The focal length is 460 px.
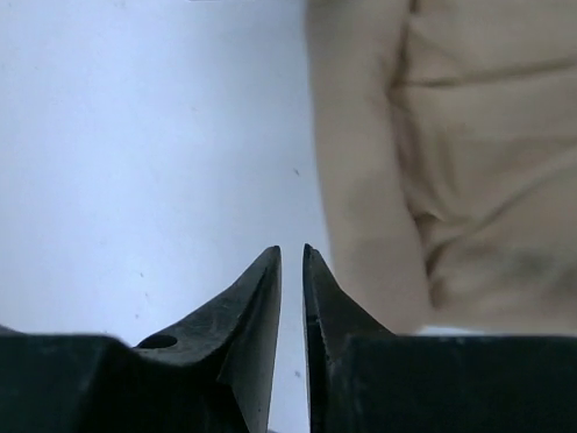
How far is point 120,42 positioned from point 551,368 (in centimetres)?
31.6

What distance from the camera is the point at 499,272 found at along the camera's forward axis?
185 millimetres

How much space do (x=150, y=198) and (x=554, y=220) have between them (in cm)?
23.9

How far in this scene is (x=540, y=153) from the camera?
0.545 ft

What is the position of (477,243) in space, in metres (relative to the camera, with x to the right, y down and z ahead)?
(0.079, 0.011, 0.187)

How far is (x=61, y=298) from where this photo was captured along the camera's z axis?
1.339 feet

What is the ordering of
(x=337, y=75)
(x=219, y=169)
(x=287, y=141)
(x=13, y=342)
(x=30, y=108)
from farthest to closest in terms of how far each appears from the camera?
(x=30, y=108), (x=219, y=169), (x=287, y=141), (x=337, y=75), (x=13, y=342)

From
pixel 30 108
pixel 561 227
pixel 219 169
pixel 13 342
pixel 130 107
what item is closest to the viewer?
pixel 13 342

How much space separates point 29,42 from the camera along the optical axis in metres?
0.353

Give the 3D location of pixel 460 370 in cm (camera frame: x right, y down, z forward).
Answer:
(1.2, 1.1, 3.2)

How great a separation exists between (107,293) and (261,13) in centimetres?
24.7

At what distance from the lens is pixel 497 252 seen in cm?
18.4

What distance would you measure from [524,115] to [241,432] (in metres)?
0.149

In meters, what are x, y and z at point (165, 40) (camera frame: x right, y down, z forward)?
(-0.073, -0.105, 0.272)

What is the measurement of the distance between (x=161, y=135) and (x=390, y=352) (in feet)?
0.916

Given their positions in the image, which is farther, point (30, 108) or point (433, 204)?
point (30, 108)

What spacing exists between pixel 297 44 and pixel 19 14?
10.26 inches

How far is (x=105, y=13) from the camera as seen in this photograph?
29.6 cm

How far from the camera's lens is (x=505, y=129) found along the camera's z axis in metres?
0.172

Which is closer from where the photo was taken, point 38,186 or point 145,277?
point 145,277

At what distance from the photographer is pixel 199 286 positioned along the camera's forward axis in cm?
30.0

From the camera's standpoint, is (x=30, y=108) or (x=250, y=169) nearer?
(x=250, y=169)

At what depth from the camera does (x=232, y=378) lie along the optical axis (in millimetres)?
77
